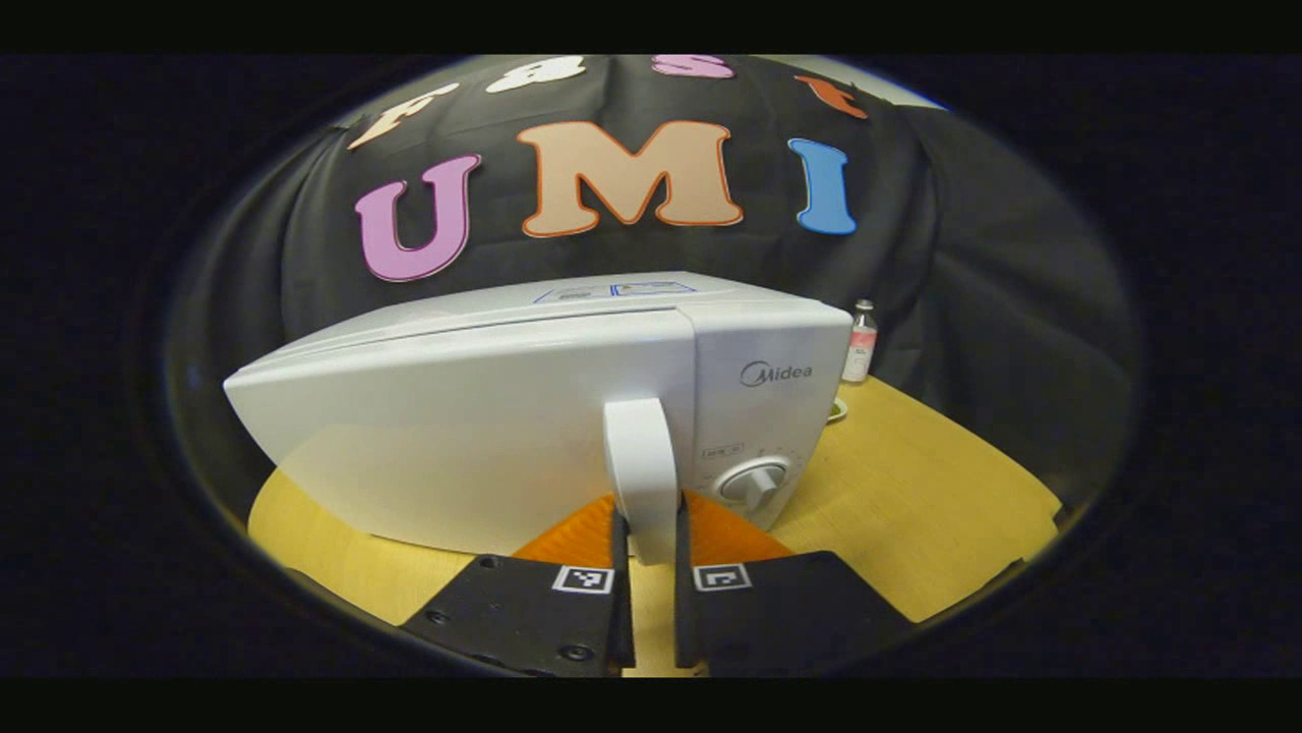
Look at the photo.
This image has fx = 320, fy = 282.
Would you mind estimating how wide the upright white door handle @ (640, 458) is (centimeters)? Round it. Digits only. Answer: 2
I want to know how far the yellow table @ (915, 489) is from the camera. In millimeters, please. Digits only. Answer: 240
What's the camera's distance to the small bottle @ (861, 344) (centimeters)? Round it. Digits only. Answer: 47
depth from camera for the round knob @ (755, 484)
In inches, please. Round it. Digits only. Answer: 6
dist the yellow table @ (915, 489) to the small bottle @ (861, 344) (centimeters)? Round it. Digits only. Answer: 31
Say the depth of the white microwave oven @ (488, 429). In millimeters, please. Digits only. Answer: 121
